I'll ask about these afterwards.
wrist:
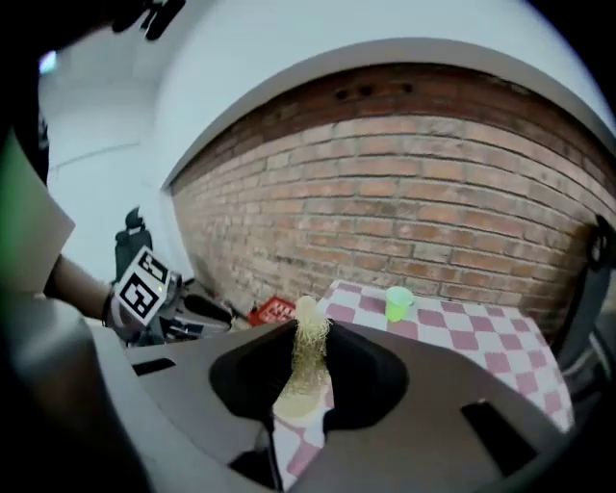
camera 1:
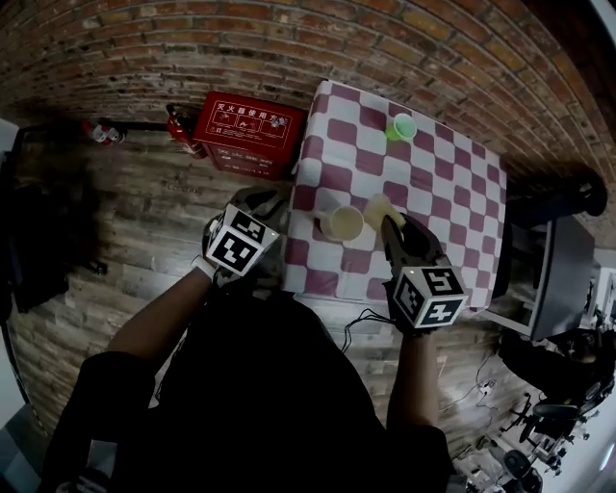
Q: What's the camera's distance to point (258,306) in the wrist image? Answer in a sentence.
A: The camera is separated from point (258,306) in the wrist image by 1059 mm.
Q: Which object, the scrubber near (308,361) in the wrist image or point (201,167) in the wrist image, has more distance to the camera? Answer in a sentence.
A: For the scrubber near (308,361) in the wrist image versus point (201,167) in the wrist image, the deeper object is point (201,167) in the wrist image.
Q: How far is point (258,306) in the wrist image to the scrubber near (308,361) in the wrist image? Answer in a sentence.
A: A straight line from point (258,306) in the wrist image to the scrubber near (308,361) in the wrist image would be 1114 mm long.
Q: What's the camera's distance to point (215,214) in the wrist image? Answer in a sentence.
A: The camera's distance to point (215,214) in the wrist image comes out to 929 mm.
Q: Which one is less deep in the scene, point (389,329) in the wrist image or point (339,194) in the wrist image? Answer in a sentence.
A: The nearer to the camera, of point (389,329) in the wrist image and point (339,194) in the wrist image, is point (389,329) in the wrist image.
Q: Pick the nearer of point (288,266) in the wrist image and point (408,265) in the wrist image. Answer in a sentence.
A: Between point (288,266) in the wrist image and point (408,265) in the wrist image, the one more in the foreground is point (408,265) in the wrist image.
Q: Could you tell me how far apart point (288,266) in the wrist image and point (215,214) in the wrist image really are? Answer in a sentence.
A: A string stretched from point (288,266) in the wrist image to point (215,214) in the wrist image would measure 708 mm.
